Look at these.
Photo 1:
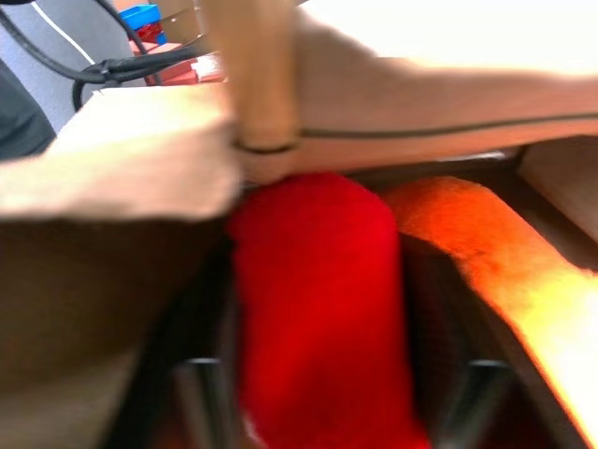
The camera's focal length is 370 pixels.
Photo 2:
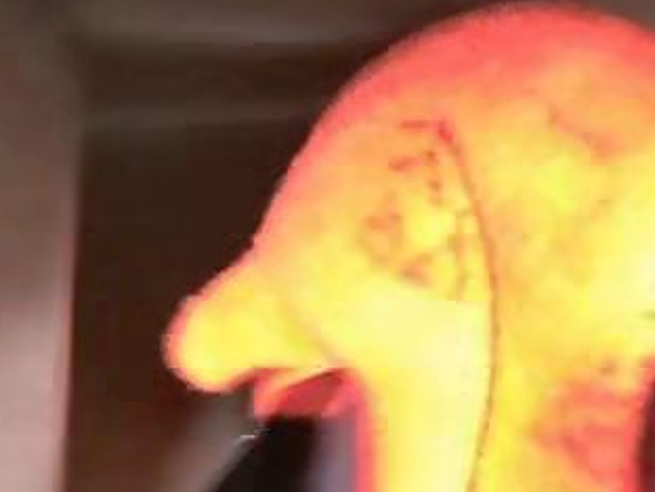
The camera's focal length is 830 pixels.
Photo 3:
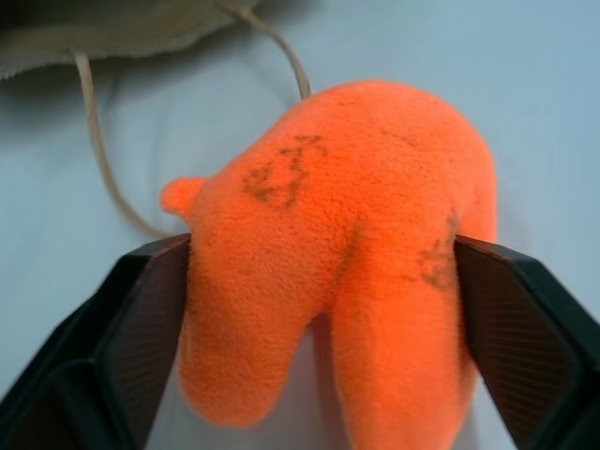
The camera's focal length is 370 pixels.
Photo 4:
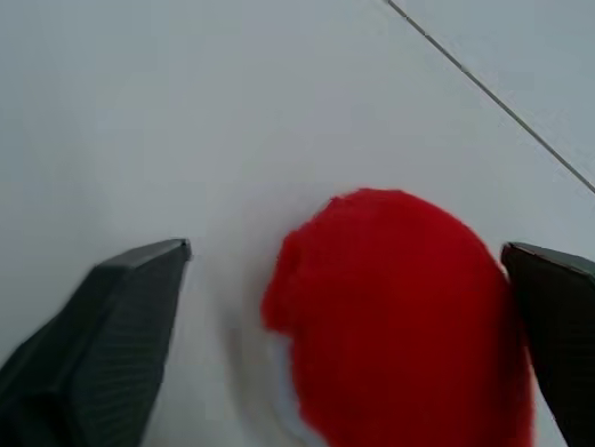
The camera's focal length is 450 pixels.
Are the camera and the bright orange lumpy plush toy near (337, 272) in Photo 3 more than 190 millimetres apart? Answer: No.
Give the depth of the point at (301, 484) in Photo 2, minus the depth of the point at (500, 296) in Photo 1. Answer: -20 millimetres.
